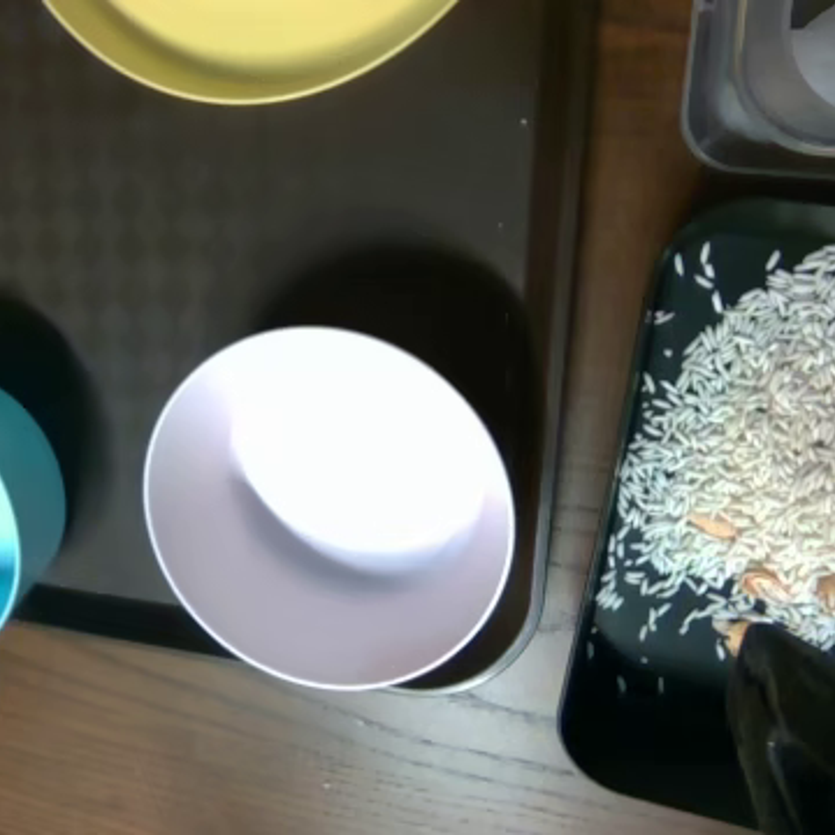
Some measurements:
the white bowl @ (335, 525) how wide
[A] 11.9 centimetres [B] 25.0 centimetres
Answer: [A]
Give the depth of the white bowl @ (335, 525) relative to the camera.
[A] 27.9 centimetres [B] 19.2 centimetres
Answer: [A]
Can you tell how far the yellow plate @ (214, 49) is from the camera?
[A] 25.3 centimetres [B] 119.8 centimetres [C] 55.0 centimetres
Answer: [A]
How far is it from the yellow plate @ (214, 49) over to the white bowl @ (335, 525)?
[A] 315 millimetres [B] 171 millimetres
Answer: [B]
